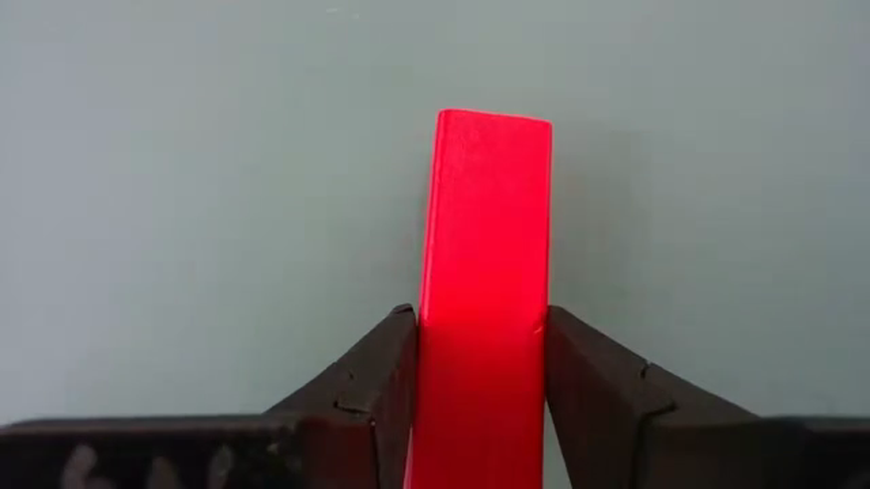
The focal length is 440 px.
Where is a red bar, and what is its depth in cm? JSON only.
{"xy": [479, 423], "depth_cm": 9.3}
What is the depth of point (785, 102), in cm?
14.1
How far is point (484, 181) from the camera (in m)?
0.10
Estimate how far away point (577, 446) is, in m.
0.08
